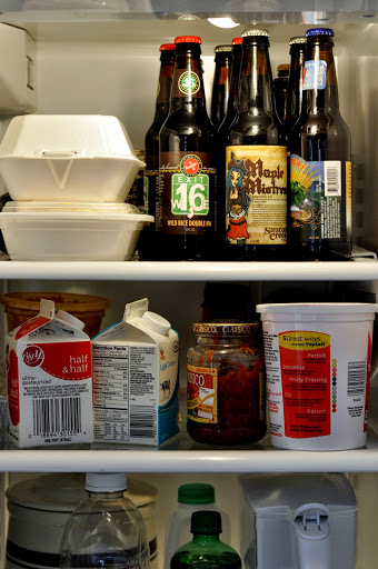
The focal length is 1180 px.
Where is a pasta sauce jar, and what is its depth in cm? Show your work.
Pixel: (226, 383)
Edge pixels: (226, 443), (227, 321)
Apparent size = sqrt((227 - 226)^2 + (443 - 321)^2) = 122 px
Real size ≈ 12.3 cm
Depth = focal length * real size / apparent size = 1180 * 12.3 / 122 = 119.0 cm
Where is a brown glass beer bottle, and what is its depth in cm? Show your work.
Pixel: (255, 162)
Edge pixels: (255, 29), (255, 258)
Apparent size = 258 - 29 = 229 px
Real size ≈ 23.1 cm
Depth = focal length * real size / apparent size = 1180 * 23.1 / 229 = 119.0 cm
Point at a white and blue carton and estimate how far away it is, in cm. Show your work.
Pixel: (136, 379)
Edge pixels: (132, 443), (140, 300)
Apparent size = sqrt((140 - 132)^2 + (443 - 300)^2) = 143 px
Real size ≈ 14.3 cm
Depth = focal length * real size / apparent size = 1180 * 14.3 / 143 = 118.0 cm
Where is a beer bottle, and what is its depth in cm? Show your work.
Pixel: (320, 161)
Edge pixels: (320, 28), (320, 259)
Apparent size = 259 - 28 = 231 px
Real size ≈ 23.4 cm
Depth = focal length * real size / apparent size = 1180 * 23.4 / 231 = 119.5 cm
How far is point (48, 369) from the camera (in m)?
1.166
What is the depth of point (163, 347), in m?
1.177
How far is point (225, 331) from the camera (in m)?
1.183
